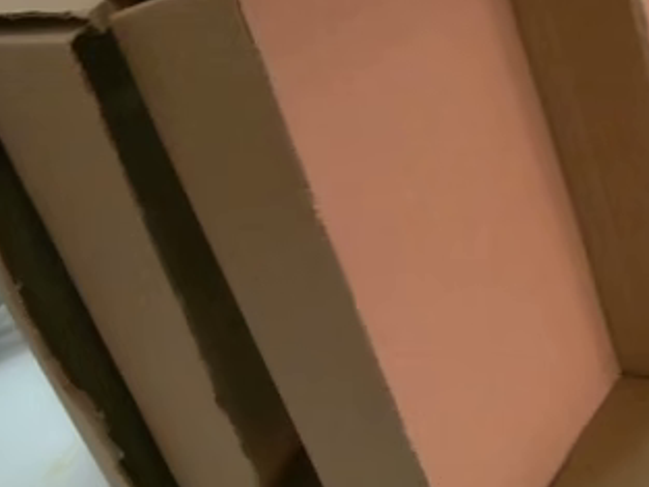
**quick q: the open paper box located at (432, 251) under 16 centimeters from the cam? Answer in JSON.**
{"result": false}

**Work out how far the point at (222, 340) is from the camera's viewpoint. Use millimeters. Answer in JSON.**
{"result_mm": 246}

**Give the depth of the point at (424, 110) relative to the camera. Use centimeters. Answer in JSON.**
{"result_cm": 27.7}

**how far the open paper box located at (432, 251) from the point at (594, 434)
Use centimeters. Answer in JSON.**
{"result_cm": 13.2}

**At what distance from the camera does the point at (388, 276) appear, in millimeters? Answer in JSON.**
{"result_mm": 266}

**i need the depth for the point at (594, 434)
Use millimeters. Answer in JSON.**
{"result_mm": 348}

